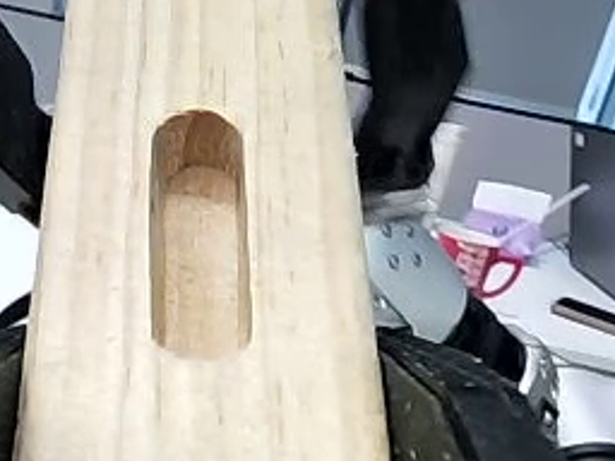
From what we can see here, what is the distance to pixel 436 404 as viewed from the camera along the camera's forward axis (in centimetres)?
7.4

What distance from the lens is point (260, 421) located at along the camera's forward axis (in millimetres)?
75

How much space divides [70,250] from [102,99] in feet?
0.08

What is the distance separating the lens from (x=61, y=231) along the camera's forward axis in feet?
0.28

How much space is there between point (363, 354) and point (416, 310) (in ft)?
0.58

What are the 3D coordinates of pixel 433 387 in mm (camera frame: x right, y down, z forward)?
(13, 16, 76)

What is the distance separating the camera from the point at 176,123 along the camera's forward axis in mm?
98

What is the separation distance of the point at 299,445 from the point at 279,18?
64mm

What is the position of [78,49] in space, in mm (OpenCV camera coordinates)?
(-33, -26, 103)

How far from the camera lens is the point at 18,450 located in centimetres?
7.2

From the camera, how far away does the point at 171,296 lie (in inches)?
3.41

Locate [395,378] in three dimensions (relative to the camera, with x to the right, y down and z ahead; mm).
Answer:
(10, 17, 82)

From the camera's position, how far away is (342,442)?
0.07 meters

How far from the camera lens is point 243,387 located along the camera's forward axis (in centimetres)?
7.7

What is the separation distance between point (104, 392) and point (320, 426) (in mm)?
23

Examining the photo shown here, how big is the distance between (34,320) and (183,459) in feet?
0.08

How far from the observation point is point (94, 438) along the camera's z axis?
0.237ft
